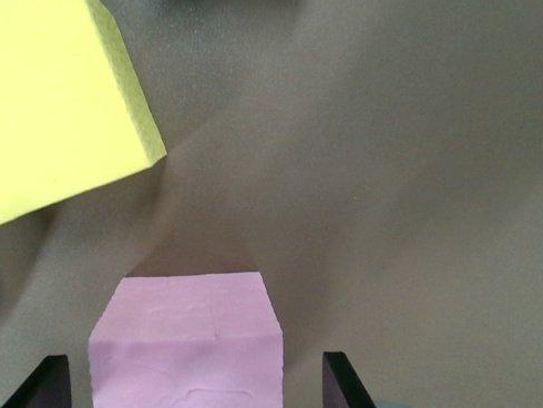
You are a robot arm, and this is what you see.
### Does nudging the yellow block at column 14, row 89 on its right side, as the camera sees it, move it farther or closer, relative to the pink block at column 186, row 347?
farther

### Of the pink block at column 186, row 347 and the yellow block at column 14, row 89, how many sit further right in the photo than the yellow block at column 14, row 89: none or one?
one

